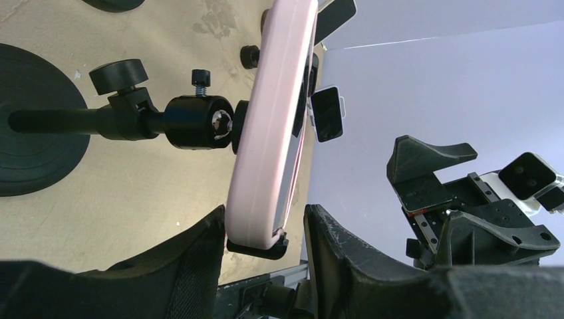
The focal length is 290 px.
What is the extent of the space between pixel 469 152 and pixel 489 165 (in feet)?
1.831

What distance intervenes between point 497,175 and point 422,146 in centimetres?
11.9

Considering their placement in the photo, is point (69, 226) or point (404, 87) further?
point (404, 87)

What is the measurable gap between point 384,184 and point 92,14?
2.570ft

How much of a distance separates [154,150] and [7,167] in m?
0.146

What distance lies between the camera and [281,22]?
0.075 m

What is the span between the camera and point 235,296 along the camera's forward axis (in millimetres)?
513

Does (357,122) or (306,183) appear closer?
(306,183)

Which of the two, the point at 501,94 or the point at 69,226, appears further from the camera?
the point at 501,94

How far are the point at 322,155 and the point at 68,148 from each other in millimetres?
770

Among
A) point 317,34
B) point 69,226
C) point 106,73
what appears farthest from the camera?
point 317,34

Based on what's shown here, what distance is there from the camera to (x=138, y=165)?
0.325 meters

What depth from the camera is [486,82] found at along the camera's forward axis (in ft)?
2.669

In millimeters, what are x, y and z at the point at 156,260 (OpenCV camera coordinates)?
(-35, 27, 77)

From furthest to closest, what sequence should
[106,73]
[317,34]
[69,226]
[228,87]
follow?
[317,34] → [228,87] → [69,226] → [106,73]

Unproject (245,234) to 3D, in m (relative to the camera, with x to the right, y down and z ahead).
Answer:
(-0.010, 0.017, 0.069)

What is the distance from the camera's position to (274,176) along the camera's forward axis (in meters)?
0.068

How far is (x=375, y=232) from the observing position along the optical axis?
83.2 centimetres

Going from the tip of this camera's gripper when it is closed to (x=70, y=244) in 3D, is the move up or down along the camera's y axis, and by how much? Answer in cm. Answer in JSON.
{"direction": "down", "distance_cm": 5.2}

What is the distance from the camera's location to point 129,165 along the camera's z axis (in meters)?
0.314

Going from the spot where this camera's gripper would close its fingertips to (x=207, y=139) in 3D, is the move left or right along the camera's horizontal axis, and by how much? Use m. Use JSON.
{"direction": "left", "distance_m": 0.031}

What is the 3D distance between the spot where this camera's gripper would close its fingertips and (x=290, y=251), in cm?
65.3

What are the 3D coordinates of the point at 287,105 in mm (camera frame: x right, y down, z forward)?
(0, -14, 71)

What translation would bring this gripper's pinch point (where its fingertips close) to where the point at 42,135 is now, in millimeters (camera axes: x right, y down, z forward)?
(-184, -46, 74)

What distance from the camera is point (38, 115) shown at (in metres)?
0.193

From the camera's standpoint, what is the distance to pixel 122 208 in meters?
0.309

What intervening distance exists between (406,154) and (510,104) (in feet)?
2.328
